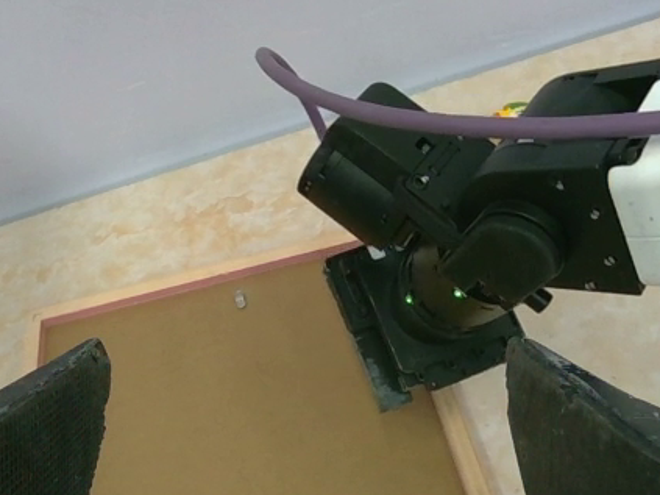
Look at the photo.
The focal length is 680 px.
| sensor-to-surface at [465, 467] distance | 0.47 m |
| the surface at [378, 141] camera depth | 0.30 m |
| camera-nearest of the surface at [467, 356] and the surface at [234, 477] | The surface at [467, 356] |
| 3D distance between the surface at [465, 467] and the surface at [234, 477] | 0.17 m |
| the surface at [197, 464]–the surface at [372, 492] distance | 0.13 m |
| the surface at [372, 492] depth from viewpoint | 0.46 m |
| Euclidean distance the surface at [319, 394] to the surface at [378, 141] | 0.28 m |
